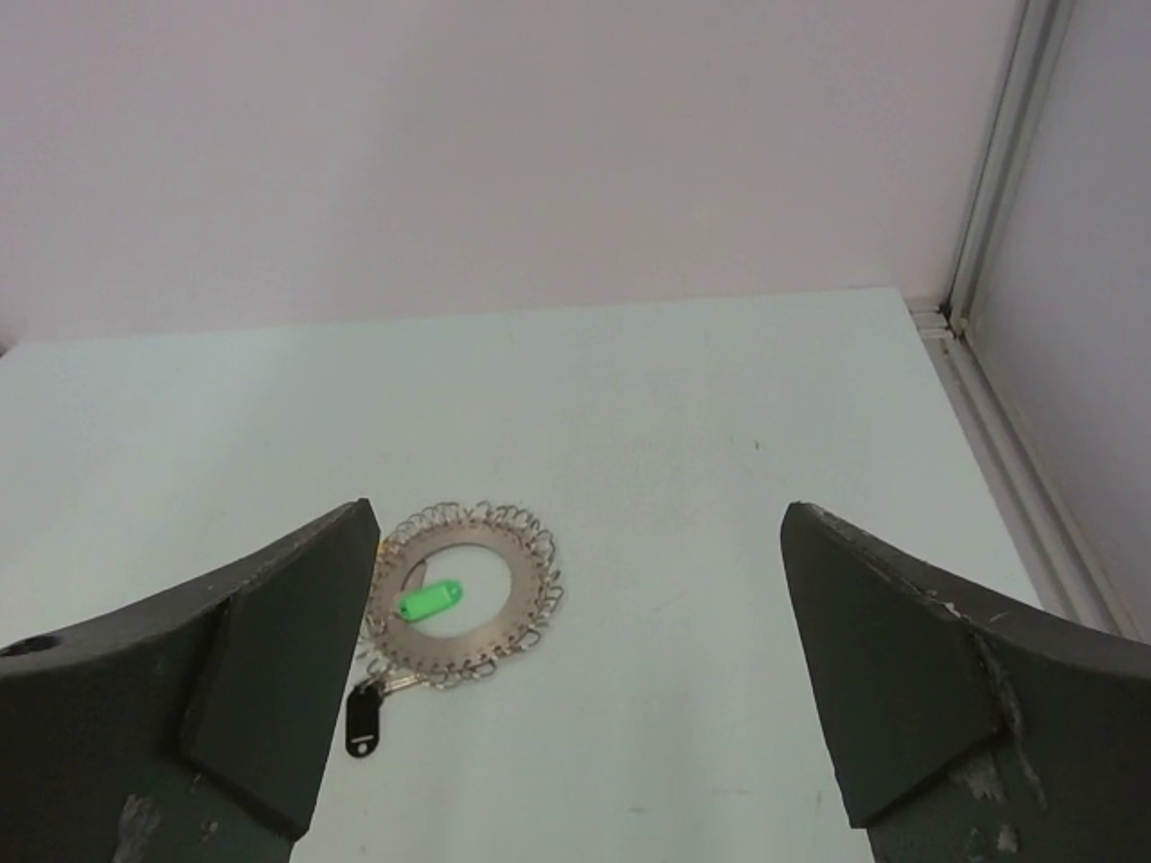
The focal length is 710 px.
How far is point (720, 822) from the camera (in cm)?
40.1
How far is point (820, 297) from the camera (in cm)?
74.4
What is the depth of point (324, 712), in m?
0.120
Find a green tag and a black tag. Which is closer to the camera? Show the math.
Green tag: at (437, 597), depth ≈ 53.1 cm
Black tag: at (362, 741), depth ≈ 45.9 cm
Depths: 45.9 < 53.1
Closer: black tag
